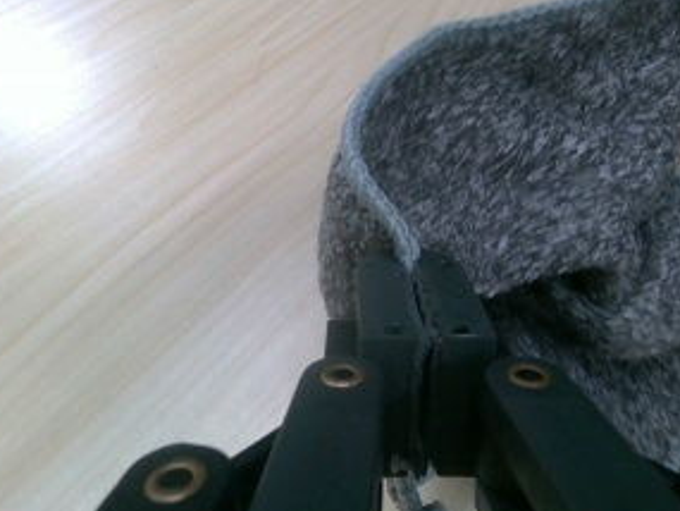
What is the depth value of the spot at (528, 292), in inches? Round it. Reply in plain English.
Roughly 8 inches from the viewpoint.
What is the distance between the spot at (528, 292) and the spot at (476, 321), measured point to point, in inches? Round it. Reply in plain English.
Best guess: 6 inches.
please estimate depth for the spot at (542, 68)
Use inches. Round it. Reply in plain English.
About 6 inches from the camera.
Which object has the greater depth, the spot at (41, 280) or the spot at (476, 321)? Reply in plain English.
The spot at (41, 280).
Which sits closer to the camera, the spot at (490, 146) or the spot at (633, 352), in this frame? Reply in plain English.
It's the spot at (490, 146).
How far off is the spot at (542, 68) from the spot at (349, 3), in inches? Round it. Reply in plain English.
About 9 inches, straight-line.
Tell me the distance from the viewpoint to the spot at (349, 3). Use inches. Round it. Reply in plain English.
Its depth is about 14 inches.
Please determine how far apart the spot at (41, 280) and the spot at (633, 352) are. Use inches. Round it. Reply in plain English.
Approximately 10 inches.
